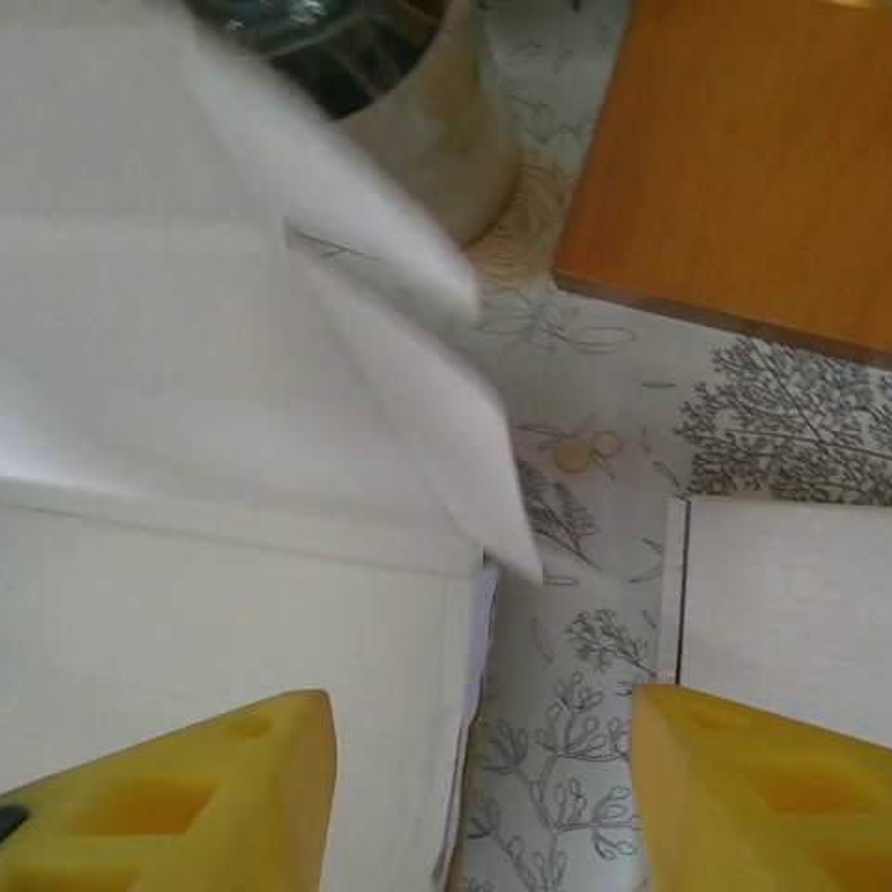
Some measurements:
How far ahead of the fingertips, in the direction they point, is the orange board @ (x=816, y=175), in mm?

140 mm

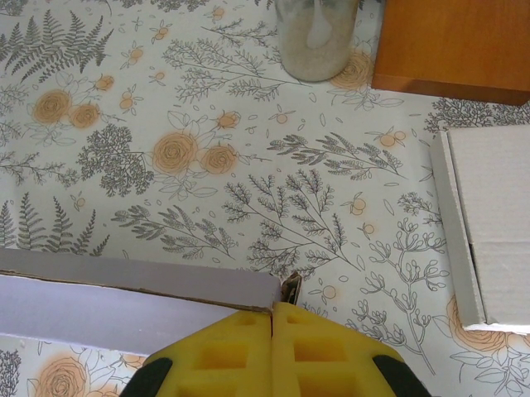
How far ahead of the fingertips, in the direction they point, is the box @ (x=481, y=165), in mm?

131 mm

